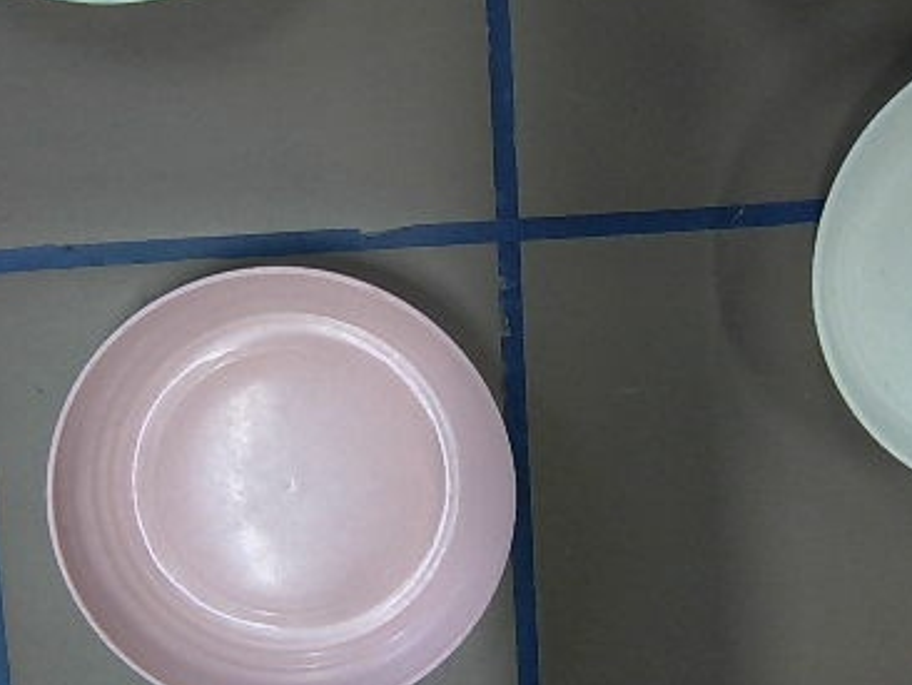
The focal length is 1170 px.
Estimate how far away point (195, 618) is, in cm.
53.6
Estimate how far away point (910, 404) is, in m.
0.51
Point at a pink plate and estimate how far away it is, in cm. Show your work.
Position in the image: (285, 469)
Edge pixels: (48, 493), (512, 493)
Span in the image = 512 − 48 = 464 px
True span ≈ 20.7 cm
Distance = focal length × true span / span in the image = 1170 × 20.7 / 464 = 52.2 cm
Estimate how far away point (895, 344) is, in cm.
50.7
